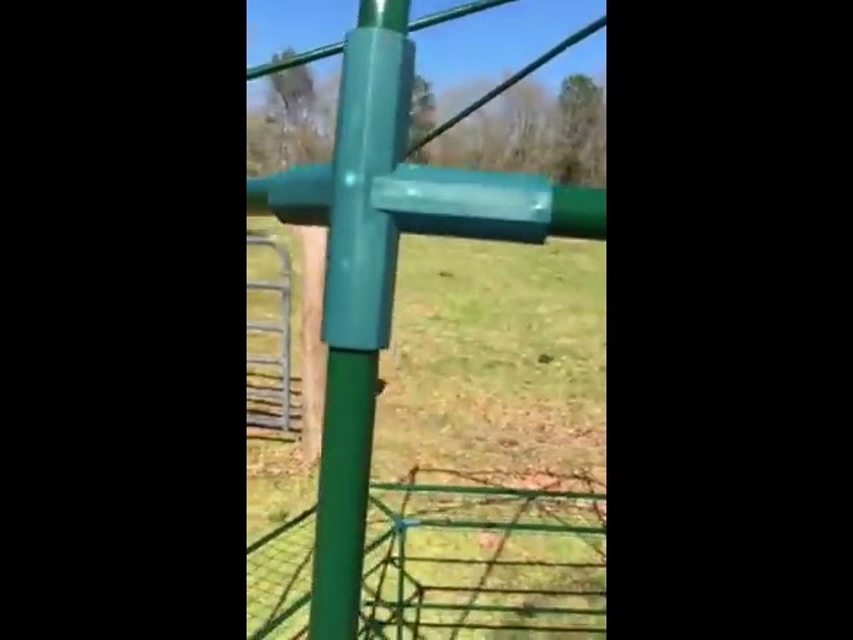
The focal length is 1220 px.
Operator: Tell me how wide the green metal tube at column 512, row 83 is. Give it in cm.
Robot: 2.1
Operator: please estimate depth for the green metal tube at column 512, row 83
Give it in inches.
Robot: 117.1
